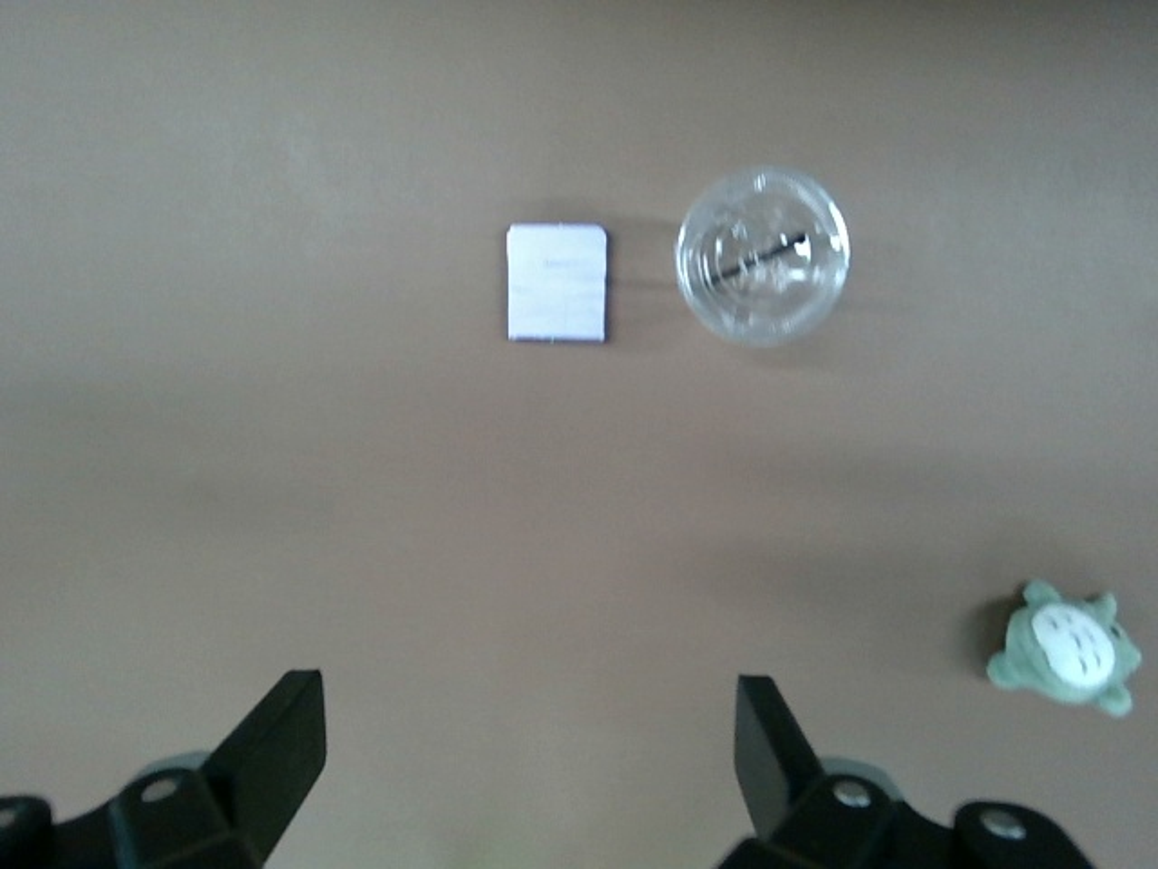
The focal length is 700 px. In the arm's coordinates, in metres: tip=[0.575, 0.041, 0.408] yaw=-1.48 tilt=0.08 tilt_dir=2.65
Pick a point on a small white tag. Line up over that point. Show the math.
Small white tag: pixel (556, 261)
Where the gripper would land: (586, 420)
Gap right in the picture ≈ -0.022 m
Gap up in the picture ≈ 0.124 m
Picture right, in the arm's axes = (cos(yaw), sin(yaw)) = (cos(-1.48), sin(-1.48)) = (0.091, -0.996)
Picture up, in the arm's axes = (-sin(yaw), cos(yaw)) = (0.996, 0.091)
Move = gap right × picture right + gap up × picture up = -0.022 × (0.091, -0.996) + 0.124 × (0.996, 0.091) = (0.122, 0.033) m
New position = tip + move = (0.575, 0.041) + (0.122, 0.033) = (0.697, 0.074) m
Length of the move = √(0.122² + 0.033²) = 0.126 m
Lined up before moving (within 0.02 m)? 0.126 ≥ 0.02, so no
